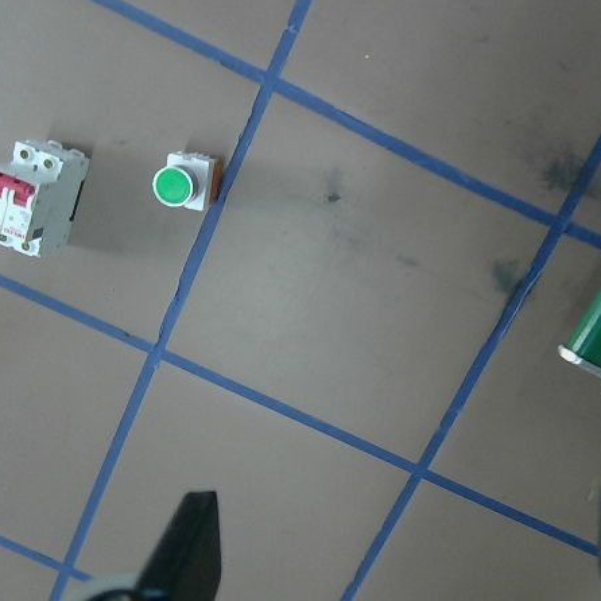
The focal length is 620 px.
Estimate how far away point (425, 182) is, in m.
0.474
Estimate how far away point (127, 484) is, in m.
0.547
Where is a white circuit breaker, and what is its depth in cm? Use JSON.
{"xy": [33, 190], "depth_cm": 42.1}
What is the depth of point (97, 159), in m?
0.482
